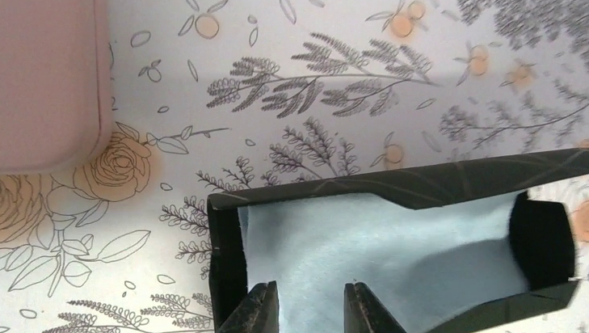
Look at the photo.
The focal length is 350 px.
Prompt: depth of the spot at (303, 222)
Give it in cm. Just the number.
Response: 12.4

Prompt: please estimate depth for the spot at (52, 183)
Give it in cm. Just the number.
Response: 12.9

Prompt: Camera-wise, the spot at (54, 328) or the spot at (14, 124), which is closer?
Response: spot at (14, 124)

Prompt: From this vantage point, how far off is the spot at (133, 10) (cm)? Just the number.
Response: 13.4

